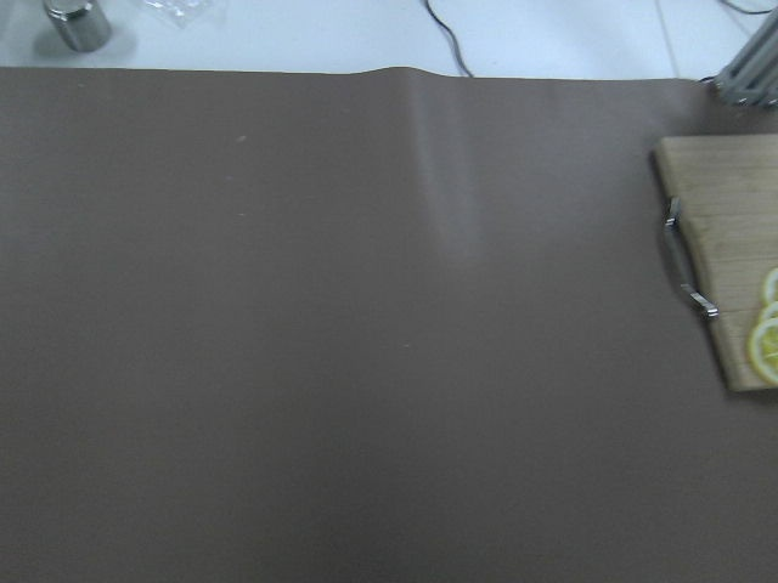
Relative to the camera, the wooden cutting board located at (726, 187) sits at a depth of 512 mm.
